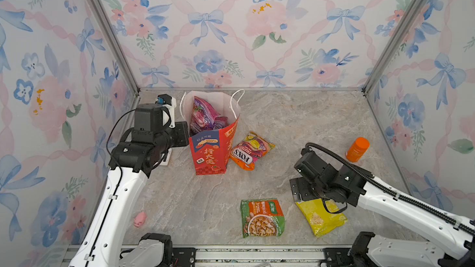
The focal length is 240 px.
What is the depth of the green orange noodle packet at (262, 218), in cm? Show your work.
Edge pixels: (242, 218), (283, 217)
Real size: about 14.5 cm
Size in pixels = sqrt((283 - 242)^2 + (218 - 217)^2) = 41 px
Distance = focal length * real size / size in pixels = 240 * 14.5 / 41 = 84.9 cm
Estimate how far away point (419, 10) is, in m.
0.911
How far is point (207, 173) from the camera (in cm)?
93.3
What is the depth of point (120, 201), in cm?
43.9
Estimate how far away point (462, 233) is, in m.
0.417
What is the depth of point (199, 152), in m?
0.810
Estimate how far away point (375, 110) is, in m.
1.203
